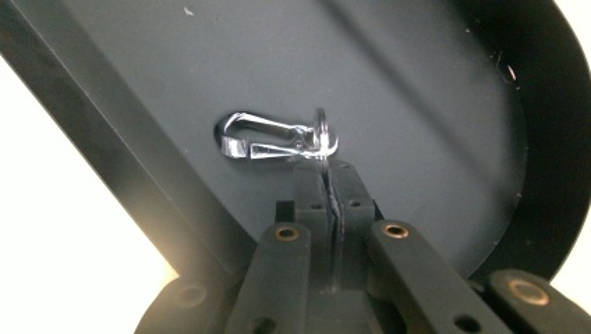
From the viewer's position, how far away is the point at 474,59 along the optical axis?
0.130 m

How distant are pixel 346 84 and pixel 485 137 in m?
0.065

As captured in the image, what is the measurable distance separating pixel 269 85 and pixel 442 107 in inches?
2.95

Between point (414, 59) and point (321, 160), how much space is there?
2.45 inches

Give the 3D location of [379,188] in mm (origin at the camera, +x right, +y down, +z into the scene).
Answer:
(37, 9, 131)

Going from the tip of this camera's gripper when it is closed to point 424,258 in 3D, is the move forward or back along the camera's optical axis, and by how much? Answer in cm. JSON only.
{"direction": "back", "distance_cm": 5.0}

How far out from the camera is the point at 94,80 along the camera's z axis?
0.420 feet

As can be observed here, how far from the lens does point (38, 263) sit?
12.8 centimetres

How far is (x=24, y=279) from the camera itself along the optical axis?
0.128m

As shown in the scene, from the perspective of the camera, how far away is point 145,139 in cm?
12.8

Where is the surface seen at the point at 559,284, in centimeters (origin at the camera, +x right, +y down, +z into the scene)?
(11.8, 5.3, 13.4)

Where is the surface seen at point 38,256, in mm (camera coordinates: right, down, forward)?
(-109, 38, 128)

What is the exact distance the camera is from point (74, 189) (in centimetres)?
12.8

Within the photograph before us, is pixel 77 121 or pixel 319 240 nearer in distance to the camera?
pixel 319 240

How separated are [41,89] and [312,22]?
0.347ft

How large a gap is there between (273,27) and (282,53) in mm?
12

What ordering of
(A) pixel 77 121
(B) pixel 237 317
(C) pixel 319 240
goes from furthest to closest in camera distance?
1. (A) pixel 77 121
2. (C) pixel 319 240
3. (B) pixel 237 317

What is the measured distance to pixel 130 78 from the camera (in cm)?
12.8

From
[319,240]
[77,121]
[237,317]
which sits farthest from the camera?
[77,121]

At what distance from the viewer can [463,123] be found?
0.130 m

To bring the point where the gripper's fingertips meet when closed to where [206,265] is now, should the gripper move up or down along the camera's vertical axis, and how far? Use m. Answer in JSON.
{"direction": "down", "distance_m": 0.036}

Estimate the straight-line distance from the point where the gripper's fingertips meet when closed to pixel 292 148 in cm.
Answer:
2.3

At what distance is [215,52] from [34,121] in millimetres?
83

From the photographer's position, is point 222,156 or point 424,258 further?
point 222,156

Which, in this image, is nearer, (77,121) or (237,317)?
(237,317)

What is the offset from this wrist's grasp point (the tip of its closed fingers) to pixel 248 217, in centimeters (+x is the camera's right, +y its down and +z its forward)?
(-2.9, 1.5, 1.7)

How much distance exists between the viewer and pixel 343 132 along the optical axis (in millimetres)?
130
